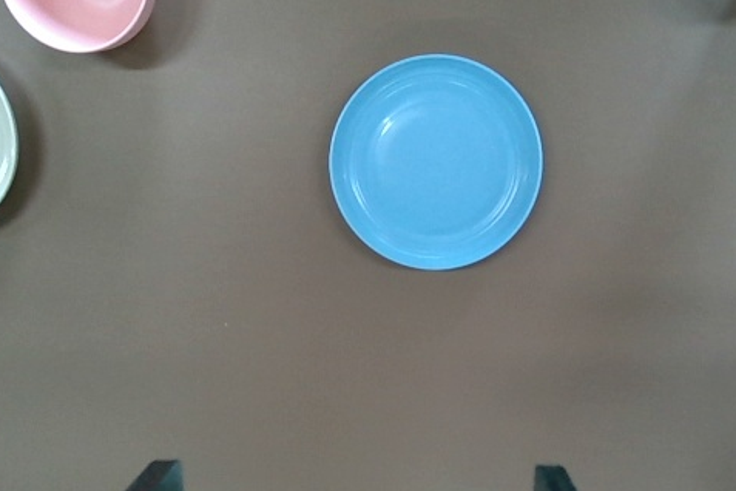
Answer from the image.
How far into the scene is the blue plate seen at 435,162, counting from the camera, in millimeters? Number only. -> 576
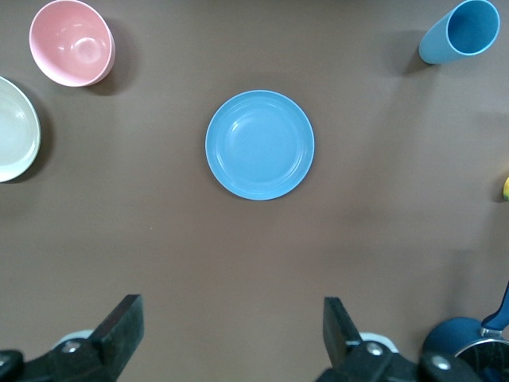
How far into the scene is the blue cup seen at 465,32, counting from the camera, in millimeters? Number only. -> 513
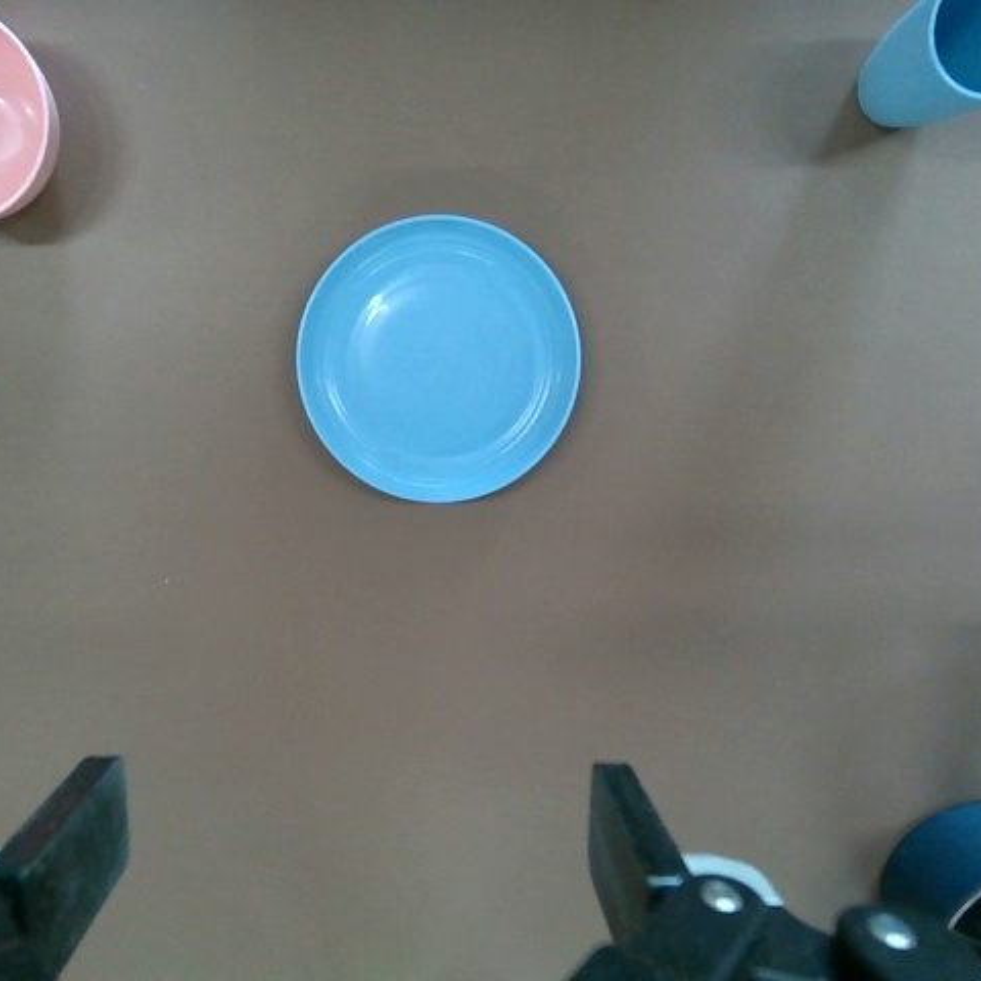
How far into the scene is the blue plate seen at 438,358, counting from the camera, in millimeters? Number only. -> 572
